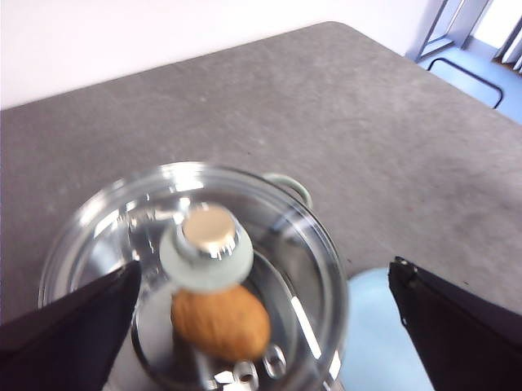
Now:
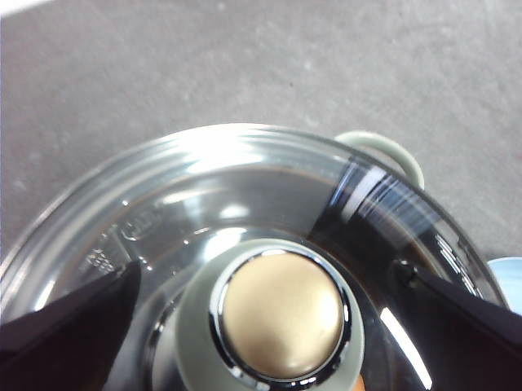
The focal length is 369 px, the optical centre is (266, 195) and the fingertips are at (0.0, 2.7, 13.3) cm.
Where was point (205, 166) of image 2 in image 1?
[180, 188]
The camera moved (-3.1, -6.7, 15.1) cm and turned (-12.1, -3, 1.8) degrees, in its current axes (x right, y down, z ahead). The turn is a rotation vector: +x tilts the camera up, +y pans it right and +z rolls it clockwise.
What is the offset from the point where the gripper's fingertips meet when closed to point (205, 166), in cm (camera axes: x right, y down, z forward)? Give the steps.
Match in image 1: (180, 188)
Lens distortion: small
Corrected for the turn = (180, 188) rotated by (12.1, 3, -1.8) degrees = (197, 112)
Disparity in y = 112 − 166 = -54 px
Pixels from centre = 112 − 195 = -83 px
Depth = (focal length × move down − pixels from centre × move ahead) / disparity = (369 × (-6.7) − (-83) × 15.1) / (-54) = (-2472.3 − (-1253.3)) / (-54) = -1219 / (-54) = 22.6 cm
Right of the camera = (x − centre x) × depth / focal length = (205 − 266) × 22.6 / 369 = -3.7 cm
Down from the camera = (y − centre y) × depth / focal length = (166 − 195) × 22.6 / 369 = -1.8 cm
From the fingertips = (right, down, depth) − fingertips = (-3.7, -1.8, 22.6) − (0.0, 2.7, 13.3) = (-3.7, -4.5, 9.3) cm
Between the fingers? no
